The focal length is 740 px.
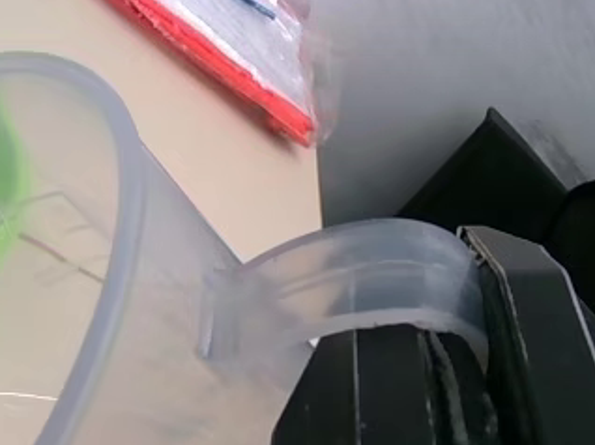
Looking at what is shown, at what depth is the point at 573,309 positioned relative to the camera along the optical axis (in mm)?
70

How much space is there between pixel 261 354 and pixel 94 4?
1.640ft

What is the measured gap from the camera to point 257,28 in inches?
25.74

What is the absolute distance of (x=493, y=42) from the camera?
819 millimetres

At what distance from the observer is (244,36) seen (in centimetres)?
62.3

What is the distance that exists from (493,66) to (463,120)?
0.243ft

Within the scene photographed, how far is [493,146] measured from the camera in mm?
810

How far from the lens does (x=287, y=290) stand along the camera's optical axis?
0.083m

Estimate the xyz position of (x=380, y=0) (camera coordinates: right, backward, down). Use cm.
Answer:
(8.9, -78.7, -23.1)

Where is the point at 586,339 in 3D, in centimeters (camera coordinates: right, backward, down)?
(2.7, -6.6, 1.1)

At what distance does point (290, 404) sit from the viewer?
0.065 meters

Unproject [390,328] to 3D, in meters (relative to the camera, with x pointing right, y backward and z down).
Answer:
(0.009, -0.072, 0.010)

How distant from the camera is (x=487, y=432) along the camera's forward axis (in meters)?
0.061

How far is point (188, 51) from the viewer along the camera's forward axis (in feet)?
1.847
